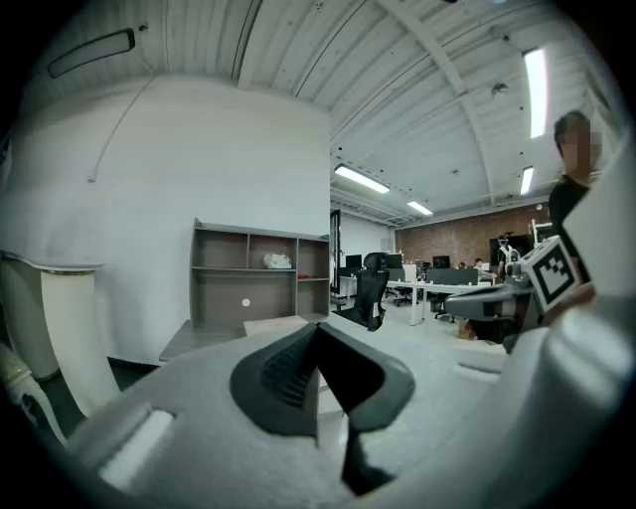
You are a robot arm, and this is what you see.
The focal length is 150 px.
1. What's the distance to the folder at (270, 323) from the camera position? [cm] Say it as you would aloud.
seventy-three centimetres
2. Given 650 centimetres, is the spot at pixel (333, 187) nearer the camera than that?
yes
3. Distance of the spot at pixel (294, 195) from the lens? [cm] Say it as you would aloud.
one hundred twelve centimetres
